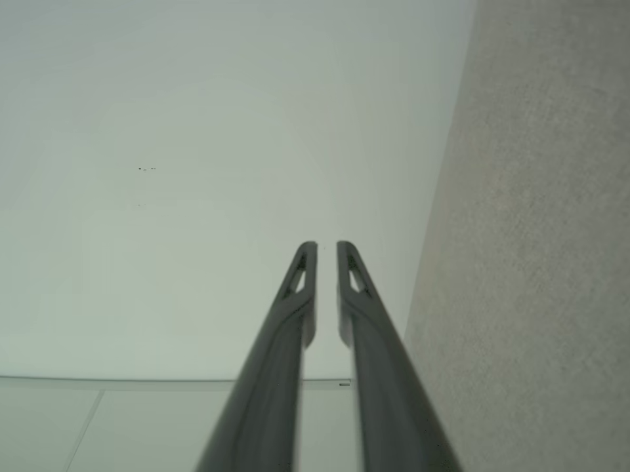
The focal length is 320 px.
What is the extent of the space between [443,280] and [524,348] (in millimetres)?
141

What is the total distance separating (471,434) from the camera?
0.892ft

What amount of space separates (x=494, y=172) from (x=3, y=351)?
1256mm

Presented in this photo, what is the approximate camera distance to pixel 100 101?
53.2 centimetres

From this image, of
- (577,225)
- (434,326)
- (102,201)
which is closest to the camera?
(577,225)

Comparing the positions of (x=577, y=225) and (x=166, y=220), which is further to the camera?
(x=166, y=220)

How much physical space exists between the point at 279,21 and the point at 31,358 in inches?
43.32

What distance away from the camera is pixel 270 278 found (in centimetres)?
74.6

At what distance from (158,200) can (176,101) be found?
19.9 cm

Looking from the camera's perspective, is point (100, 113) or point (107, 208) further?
point (107, 208)

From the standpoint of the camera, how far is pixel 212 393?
2.884 feet

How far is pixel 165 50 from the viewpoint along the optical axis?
0.49 m

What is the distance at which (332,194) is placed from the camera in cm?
62.2

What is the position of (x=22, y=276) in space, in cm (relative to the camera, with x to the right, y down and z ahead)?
(-68.1, 9.6, 73.7)

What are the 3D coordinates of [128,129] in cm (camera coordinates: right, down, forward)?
(-32.6, -18.6, 55.8)

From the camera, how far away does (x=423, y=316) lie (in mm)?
413

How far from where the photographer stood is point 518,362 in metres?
0.21

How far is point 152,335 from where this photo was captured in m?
0.85

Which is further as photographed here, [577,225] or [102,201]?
[102,201]

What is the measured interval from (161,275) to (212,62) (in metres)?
0.47

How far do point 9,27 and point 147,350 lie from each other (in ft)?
2.50

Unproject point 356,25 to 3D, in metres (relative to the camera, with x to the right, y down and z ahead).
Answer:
(0.061, -0.312, 0.464)

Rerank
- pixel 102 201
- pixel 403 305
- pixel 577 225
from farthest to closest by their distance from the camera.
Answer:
pixel 403 305, pixel 102 201, pixel 577 225
